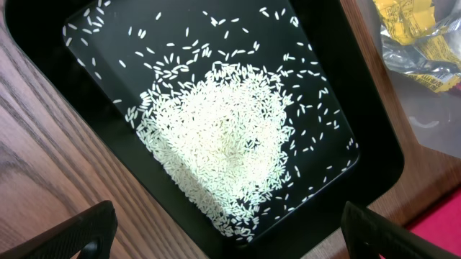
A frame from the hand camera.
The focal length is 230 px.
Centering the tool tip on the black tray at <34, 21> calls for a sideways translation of 12.0 centimeters left.
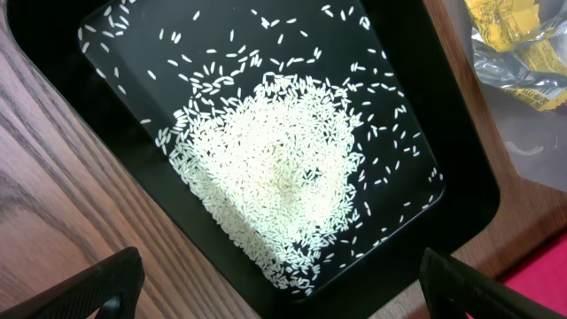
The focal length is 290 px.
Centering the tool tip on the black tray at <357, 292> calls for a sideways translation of 5.7 centimeters right.
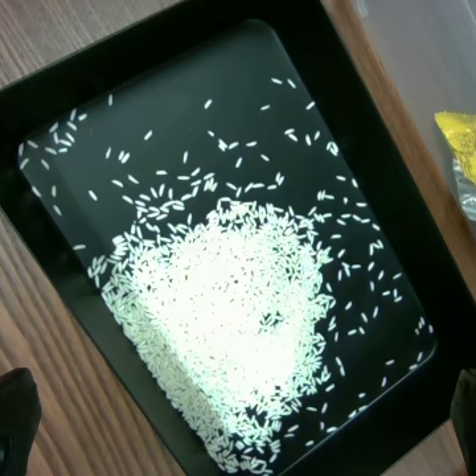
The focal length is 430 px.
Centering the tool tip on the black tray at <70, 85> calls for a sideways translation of 8.7 centimeters left.
